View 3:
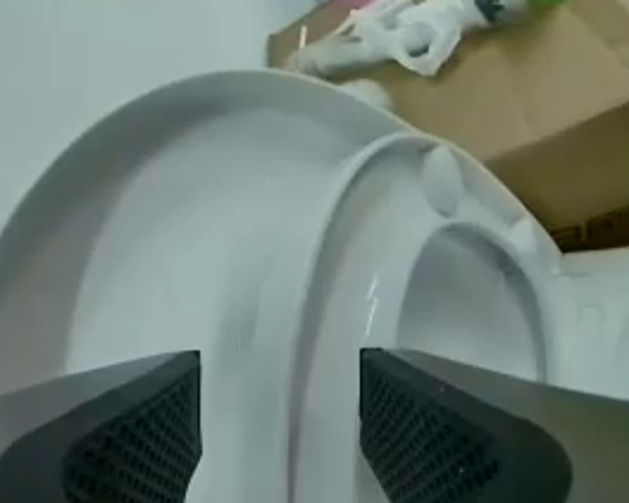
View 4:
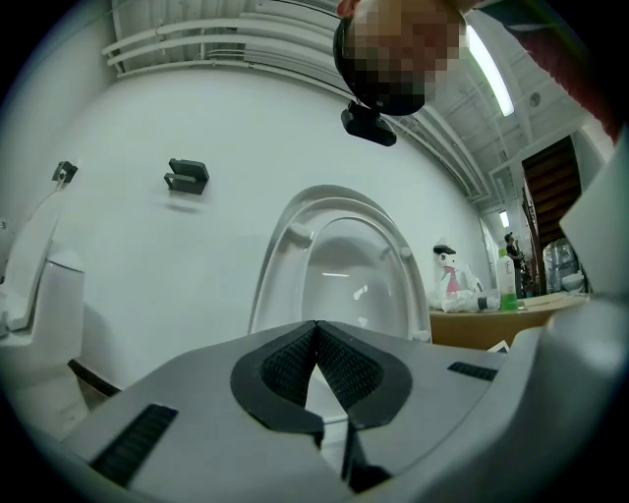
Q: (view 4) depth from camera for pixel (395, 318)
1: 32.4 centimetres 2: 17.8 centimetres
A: 1
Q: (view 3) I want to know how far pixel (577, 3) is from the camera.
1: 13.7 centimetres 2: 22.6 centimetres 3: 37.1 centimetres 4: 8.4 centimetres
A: 3
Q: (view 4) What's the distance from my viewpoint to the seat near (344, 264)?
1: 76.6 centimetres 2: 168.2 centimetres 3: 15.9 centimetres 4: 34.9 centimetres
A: 4
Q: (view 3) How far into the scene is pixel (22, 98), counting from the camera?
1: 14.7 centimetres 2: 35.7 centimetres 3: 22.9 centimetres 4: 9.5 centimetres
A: 2
